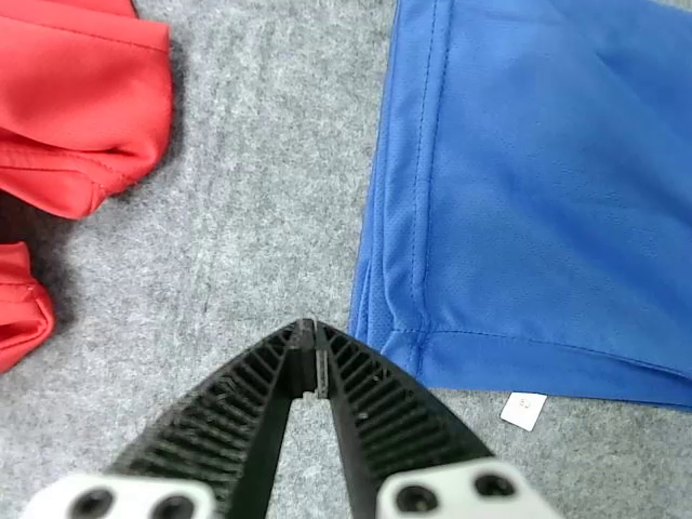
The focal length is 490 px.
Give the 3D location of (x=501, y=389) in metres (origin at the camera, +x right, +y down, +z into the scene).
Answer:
(0.068, 0.056, 0.202)

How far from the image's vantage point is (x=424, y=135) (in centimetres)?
19.5

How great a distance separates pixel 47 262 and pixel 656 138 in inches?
9.80

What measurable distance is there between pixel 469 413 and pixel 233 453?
0.147m

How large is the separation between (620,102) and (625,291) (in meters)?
0.073

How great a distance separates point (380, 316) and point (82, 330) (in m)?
0.126

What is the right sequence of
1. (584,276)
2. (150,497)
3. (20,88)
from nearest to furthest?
(150,497) → (20,88) → (584,276)

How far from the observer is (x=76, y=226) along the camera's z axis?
20.5 cm

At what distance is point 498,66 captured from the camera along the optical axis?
19.1 centimetres

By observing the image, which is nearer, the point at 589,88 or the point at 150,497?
the point at 150,497

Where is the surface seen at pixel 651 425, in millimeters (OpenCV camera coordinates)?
(131, 71, 203)

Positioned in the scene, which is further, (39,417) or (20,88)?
(39,417)

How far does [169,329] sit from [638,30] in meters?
0.221

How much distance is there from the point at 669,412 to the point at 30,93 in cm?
27.1

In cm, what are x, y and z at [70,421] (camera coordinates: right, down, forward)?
(-11.5, 7.3, 21.5)

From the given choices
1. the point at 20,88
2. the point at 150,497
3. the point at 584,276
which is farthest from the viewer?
the point at 584,276

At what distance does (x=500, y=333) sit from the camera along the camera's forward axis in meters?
0.200

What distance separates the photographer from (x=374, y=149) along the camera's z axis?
199 mm

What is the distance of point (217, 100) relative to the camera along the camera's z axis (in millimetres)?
199

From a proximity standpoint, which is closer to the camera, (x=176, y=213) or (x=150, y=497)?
(x=150, y=497)

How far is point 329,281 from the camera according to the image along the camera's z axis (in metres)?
0.205

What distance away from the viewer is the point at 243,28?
0.641 feet

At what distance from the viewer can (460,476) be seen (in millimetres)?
75
